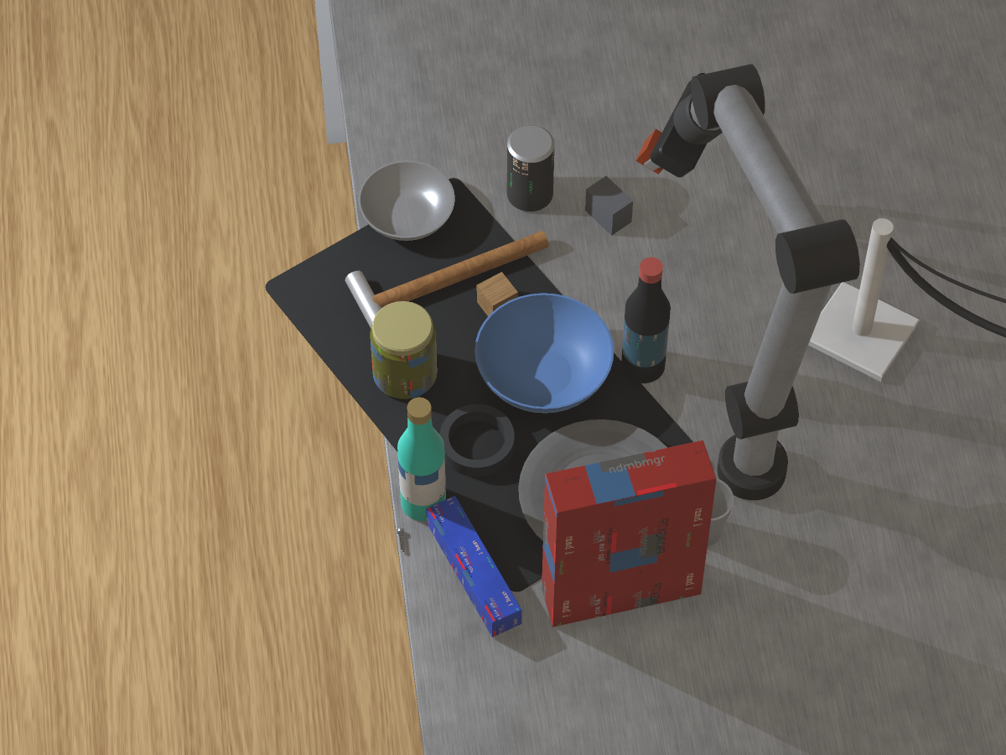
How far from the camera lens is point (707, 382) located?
142.01 inches

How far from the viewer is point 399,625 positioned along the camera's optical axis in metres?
4.34

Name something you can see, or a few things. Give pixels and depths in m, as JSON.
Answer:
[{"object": "hammer", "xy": [441, 276], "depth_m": 3.670}, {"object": "jar", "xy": [403, 350], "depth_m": 3.490}]

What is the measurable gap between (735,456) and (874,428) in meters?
0.22

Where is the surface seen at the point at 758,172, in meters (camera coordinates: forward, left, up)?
(3.135, -0.302, 0.243)

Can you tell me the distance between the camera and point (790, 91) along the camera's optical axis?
12.752ft

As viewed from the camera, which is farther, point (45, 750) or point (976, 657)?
point (45, 750)

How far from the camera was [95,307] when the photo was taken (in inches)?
184.55

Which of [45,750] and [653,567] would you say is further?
[45,750]

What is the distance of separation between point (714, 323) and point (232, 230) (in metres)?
1.38

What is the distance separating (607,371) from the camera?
3543 millimetres

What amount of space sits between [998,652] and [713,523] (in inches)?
15.63

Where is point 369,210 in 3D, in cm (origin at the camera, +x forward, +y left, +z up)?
(373.9, 18.9, 23.5)

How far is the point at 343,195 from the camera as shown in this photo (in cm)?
482.5

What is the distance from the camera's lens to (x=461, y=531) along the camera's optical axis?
3.43 m

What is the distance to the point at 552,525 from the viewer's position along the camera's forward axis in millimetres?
3220

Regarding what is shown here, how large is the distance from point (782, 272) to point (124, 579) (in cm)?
174.0

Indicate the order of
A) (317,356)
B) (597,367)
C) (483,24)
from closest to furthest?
(597,367), (483,24), (317,356)
